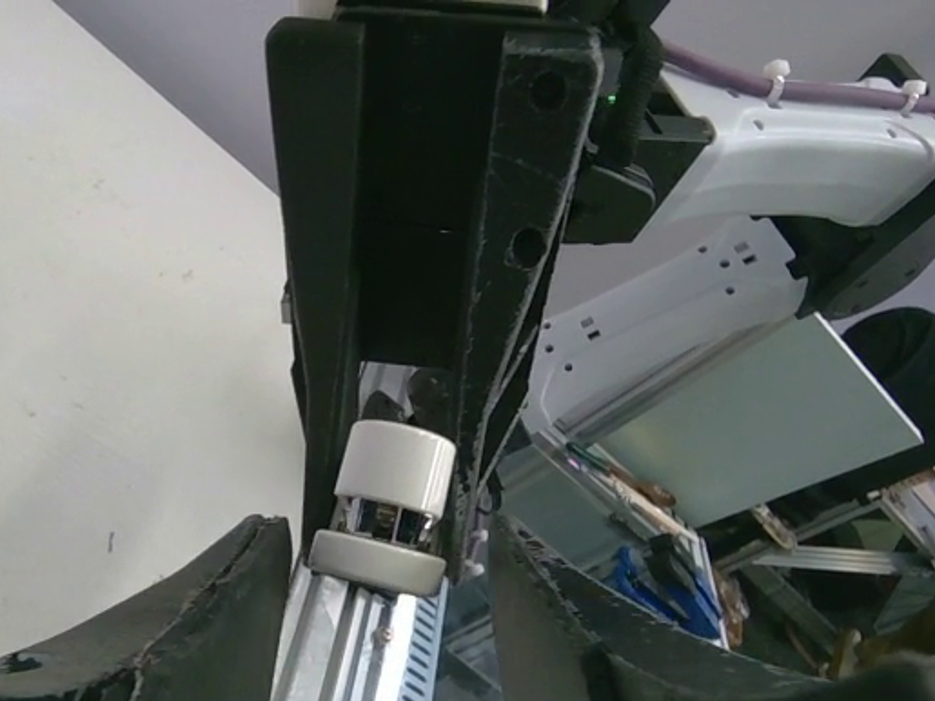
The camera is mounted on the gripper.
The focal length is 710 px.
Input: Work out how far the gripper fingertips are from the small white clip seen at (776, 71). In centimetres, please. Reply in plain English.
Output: Measured from the fingertips, the small white clip seen at (776, 71) is 32.7 centimeters away.
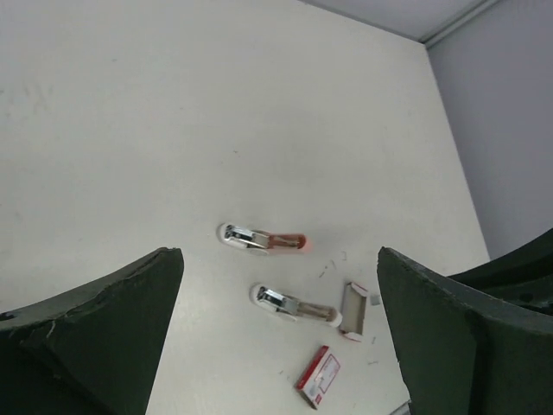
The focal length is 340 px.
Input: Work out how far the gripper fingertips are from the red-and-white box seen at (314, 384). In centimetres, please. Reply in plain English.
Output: Measured from the fingertips, the red-and-white box seen at (314, 384) is 33.7 centimeters away.
